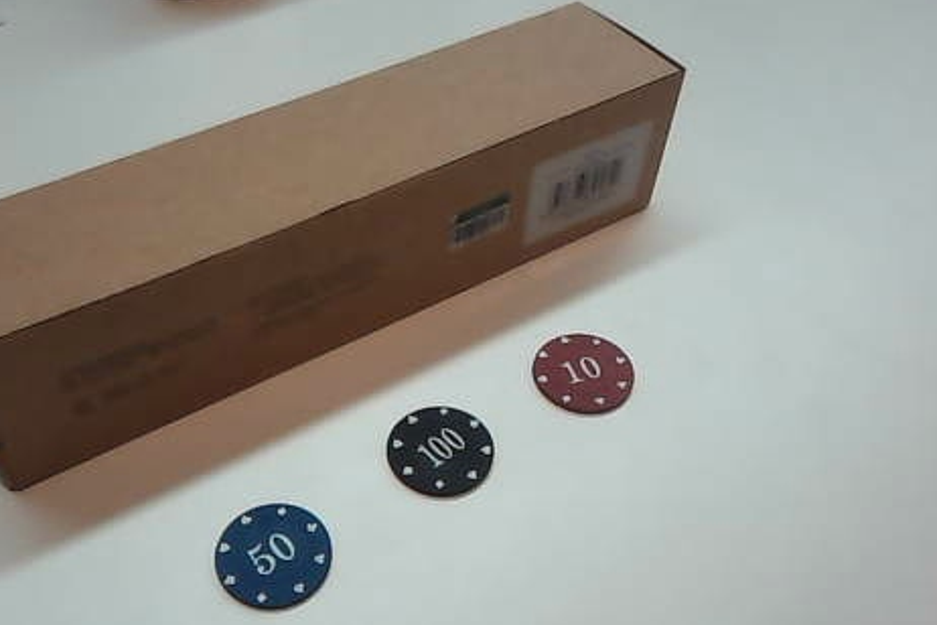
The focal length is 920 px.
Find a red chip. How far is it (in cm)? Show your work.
Location: (581, 372)
Edge pixels: (532, 374), (633, 374)
Span in the image = 633 - 532 = 101 px
Physical span ≈ 3.9 cm
Depth = focal length * physical span / span in the image = 920 * 3.9 / 101 = 35.5 cm
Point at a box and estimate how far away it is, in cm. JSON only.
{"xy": [274, 228], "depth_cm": 30.2}
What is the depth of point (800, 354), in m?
0.36
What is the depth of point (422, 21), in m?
0.50
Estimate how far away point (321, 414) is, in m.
0.34
